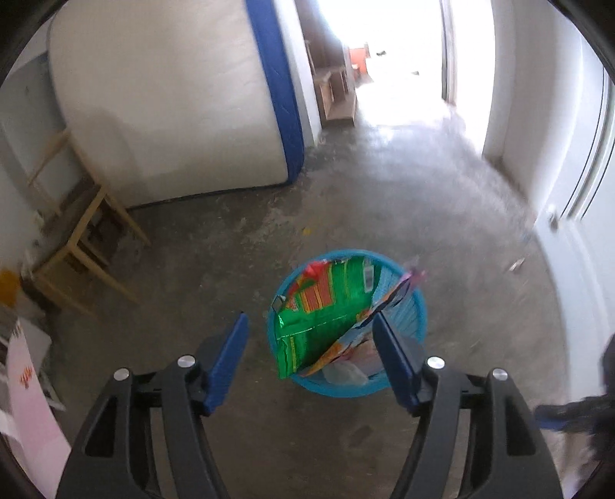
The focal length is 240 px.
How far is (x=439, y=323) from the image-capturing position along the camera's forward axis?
0.465 meters

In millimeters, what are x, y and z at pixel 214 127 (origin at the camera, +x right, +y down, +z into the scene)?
(-334, -468, 705)

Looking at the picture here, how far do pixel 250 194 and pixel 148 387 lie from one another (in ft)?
2.981

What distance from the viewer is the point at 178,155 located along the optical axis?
31.61 inches

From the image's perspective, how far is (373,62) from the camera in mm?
2208

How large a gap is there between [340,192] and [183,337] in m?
0.683

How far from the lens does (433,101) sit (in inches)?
50.90

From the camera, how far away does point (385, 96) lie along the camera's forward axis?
1424 millimetres

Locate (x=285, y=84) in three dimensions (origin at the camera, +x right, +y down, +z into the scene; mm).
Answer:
(-75, -565, 613)

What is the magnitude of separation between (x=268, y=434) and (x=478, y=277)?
0.630 metres

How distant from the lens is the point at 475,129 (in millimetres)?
969

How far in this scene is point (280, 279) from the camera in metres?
0.628

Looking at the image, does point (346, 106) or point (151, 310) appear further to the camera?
point (346, 106)

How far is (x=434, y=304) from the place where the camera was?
1.615ft

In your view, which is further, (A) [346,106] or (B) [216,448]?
(A) [346,106]

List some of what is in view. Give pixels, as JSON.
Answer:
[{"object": "green snack bag", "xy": [321, 318]}, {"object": "blue basket", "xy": [419, 305]}]

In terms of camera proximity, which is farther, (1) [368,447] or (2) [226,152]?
(2) [226,152]

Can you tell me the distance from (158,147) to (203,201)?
1.080 feet
